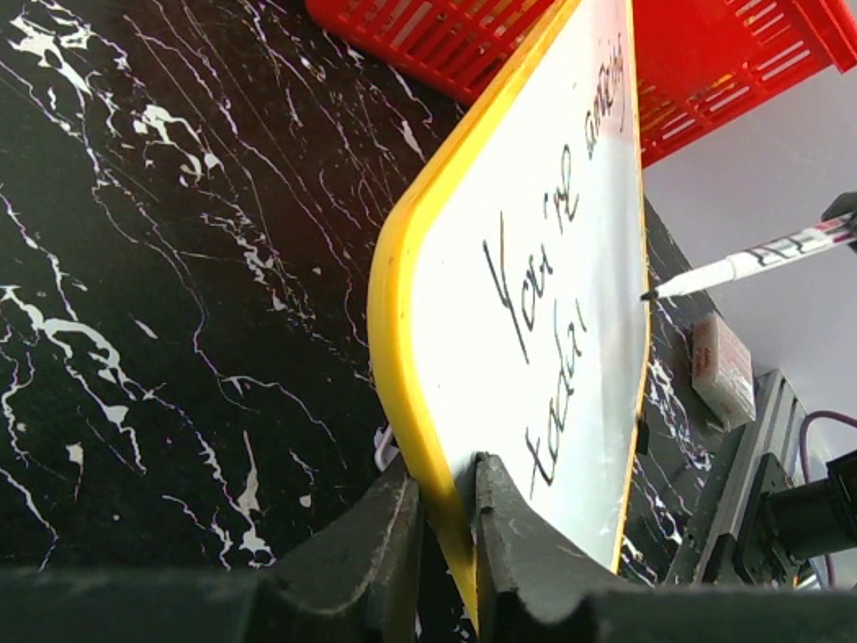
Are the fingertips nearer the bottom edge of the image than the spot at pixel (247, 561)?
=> No
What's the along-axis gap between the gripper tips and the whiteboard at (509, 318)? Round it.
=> 4 centimetres
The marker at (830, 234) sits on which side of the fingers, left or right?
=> Right
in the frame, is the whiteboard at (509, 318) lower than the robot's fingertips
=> No
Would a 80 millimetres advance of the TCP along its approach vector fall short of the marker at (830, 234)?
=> Yes
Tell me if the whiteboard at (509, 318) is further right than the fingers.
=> Yes
